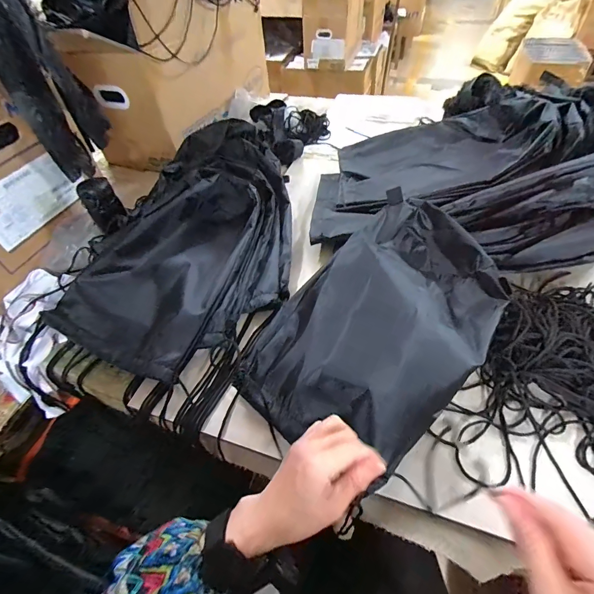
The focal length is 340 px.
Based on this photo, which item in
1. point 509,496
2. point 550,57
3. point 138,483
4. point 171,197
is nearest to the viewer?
point 509,496

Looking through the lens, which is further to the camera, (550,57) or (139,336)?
(550,57)

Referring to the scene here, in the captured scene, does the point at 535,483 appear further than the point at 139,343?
No

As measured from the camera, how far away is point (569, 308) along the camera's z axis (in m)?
0.50

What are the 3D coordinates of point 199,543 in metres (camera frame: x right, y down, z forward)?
(-0.088, 0.223, 0.304)

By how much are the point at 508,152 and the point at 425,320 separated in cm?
51.6

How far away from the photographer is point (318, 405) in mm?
402

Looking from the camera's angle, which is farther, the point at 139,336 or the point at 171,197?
the point at 171,197

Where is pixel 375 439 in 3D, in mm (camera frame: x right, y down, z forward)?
(89, 161, 380)

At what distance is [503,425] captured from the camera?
16.81 inches

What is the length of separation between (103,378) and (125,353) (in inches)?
2.47

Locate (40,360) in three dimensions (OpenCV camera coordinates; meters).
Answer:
(-0.434, 0.107, 0.568)

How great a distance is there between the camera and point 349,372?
415 millimetres

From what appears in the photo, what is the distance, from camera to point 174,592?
277 mm

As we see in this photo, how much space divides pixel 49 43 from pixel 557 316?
93.8 centimetres

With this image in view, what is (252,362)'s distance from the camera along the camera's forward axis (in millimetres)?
466

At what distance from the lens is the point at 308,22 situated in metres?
1.87

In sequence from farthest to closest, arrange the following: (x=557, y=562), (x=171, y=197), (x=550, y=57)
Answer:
(x=550, y=57), (x=171, y=197), (x=557, y=562)

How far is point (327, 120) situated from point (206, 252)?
645mm

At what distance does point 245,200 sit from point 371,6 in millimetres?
2300

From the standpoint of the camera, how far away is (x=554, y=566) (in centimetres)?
20.3

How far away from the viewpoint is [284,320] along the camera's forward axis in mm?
495

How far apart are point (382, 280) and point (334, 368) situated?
145mm
